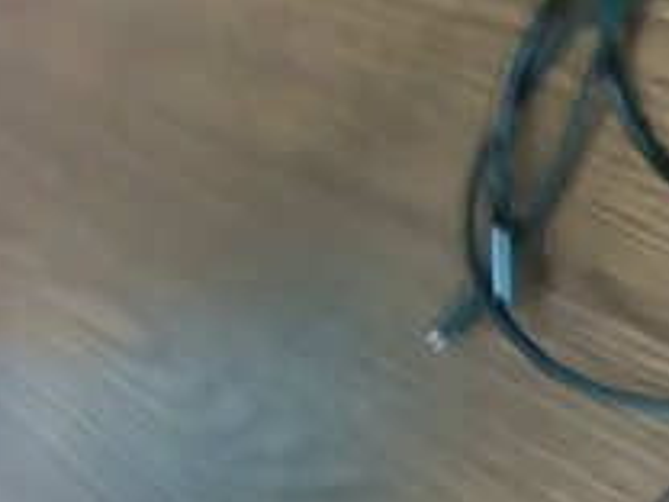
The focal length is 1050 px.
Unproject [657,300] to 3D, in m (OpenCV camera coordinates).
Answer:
(0.081, 0.013, 0.255)

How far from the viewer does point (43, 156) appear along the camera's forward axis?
20.66 inches

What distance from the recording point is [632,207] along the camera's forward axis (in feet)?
0.86

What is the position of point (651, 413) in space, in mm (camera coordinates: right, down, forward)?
(80, 42, 256)

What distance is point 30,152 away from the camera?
0.53 meters

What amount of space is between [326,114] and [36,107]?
0.22m

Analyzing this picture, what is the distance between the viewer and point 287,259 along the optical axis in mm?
378

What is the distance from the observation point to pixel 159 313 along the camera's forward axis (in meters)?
0.45

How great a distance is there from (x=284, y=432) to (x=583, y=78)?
175mm

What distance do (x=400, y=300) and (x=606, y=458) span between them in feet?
0.29

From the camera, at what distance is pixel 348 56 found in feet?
1.15

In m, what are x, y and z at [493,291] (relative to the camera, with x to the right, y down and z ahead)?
(0.045, 0.011, 0.294)

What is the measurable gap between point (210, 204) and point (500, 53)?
0.15m

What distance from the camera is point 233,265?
40.3cm

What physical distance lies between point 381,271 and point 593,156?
0.09 m

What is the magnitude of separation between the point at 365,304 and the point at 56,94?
0.23m

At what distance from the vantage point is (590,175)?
27.1 cm

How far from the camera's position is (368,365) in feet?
1.13
